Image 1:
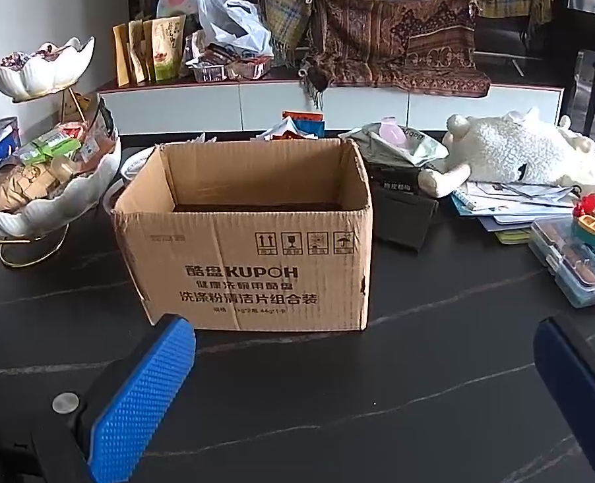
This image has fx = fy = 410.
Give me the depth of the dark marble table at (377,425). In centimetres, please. 32.6cm
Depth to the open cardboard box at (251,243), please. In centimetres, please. 34.9cm
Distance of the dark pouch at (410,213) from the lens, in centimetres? 53.7cm
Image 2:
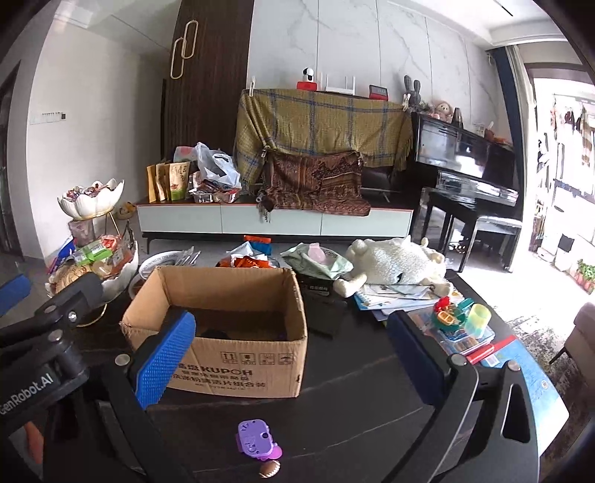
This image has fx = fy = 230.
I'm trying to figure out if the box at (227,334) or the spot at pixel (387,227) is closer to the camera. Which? the box at (227,334)
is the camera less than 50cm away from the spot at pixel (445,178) no
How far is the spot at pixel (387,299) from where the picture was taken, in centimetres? 49.0cm
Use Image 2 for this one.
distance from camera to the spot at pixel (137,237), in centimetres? 179.6cm
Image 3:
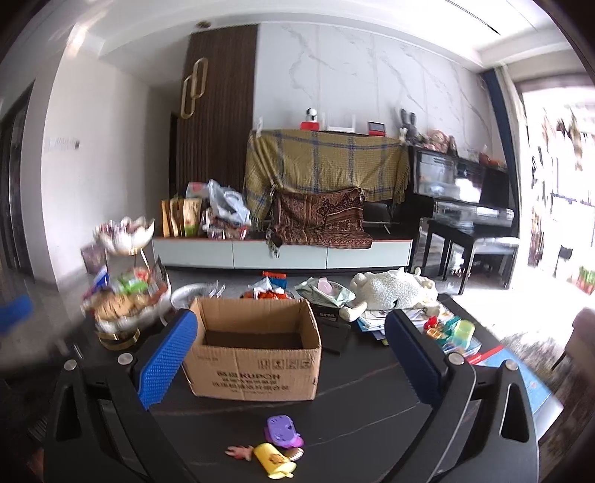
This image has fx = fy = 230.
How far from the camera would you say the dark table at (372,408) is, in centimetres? 32.9cm
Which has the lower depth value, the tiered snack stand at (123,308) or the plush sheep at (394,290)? the tiered snack stand
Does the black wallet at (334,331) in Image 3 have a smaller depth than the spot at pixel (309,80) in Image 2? yes
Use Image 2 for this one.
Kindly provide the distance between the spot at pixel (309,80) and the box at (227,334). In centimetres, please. 162.6cm
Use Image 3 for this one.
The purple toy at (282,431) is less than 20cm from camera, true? no
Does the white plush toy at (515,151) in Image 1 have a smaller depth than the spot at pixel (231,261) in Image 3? yes
